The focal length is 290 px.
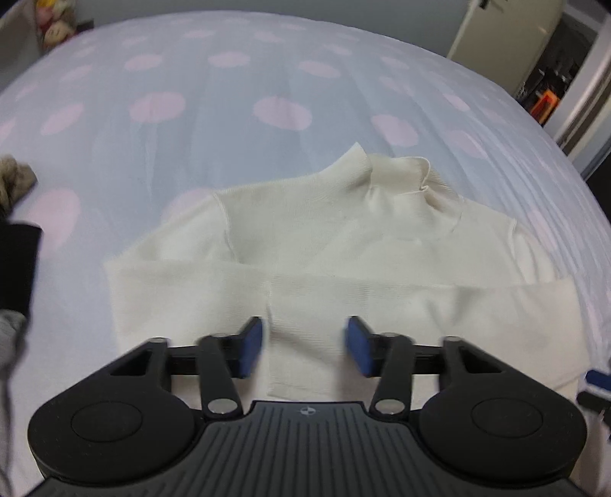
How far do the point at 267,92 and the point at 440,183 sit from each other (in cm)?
23.4

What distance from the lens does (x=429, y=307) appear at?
0.641ft

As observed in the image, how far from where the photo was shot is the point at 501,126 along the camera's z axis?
497 mm

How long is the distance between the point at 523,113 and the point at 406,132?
2.752 ft

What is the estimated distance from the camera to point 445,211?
10.07 inches

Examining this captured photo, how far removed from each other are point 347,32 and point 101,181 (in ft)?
2.557

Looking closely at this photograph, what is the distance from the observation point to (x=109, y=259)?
6.50 inches

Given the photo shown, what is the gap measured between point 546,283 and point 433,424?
0.323 meters

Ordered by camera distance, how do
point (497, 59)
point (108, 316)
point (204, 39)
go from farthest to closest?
point (497, 59)
point (204, 39)
point (108, 316)

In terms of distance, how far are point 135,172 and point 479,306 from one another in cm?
31.6

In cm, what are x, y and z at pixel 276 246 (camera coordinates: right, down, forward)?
(-2.1, -0.6, 19.2)

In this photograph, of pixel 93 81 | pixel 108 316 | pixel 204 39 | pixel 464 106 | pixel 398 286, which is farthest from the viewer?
pixel 464 106

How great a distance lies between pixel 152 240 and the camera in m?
0.175

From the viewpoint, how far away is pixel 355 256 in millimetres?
204

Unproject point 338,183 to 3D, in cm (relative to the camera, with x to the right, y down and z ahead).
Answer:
(2.6, -5.8, 22.6)

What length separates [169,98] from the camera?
27.4cm

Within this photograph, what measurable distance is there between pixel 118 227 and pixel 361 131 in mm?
272

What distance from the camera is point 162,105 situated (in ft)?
0.868

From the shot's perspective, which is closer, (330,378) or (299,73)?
(330,378)

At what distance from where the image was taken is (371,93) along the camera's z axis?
1.259ft

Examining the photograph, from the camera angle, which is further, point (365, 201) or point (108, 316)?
point (365, 201)

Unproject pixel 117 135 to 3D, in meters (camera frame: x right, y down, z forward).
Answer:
(-0.196, -0.122, 0.227)

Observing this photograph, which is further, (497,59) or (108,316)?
(497,59)
